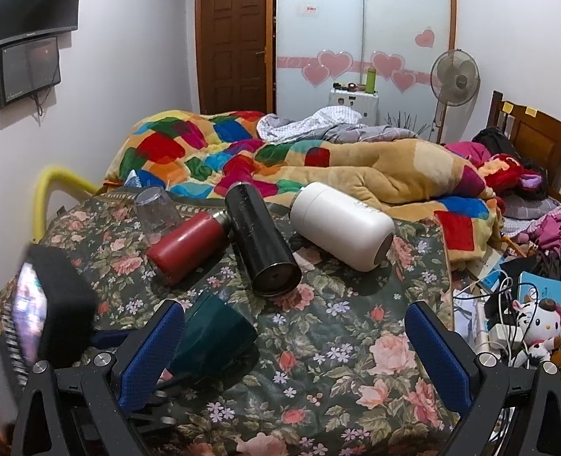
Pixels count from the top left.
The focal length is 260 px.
Input: Distance of point column 452, row 61 from the lens?
Output: The camera sees point column 452, row 61 at a depth of 1154 mm.
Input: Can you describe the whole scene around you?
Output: You are in a bedroom, looking over a bed with a dark floral sheet where several cups and bottles are lying. A colourful patchwork blanket is bunched up behind them, and further back there are a wooden door, a standing fan and panels decorated with pink hearts. Clothes, cables and other clutter are piled up on the right.
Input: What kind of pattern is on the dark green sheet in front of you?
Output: A floral pattern
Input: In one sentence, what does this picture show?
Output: It shows your gripper in front of a floral-covered bed with several cups and bottles lying on it in a cluttered bedroom.
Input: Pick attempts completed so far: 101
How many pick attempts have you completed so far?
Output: I have completed 101 pick attempts so far.
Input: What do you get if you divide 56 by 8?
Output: Dividing 56 by 8 gives 7.
